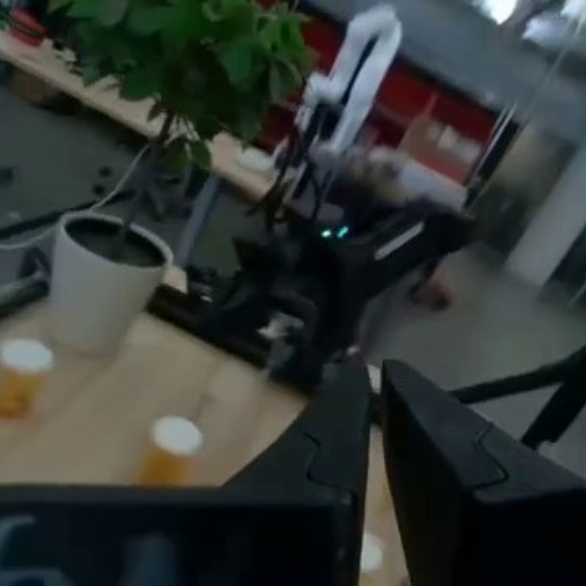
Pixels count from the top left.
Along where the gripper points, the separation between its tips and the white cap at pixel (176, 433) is 33 cm.
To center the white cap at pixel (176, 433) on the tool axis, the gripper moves 16 cm to the left and 23 cm down.
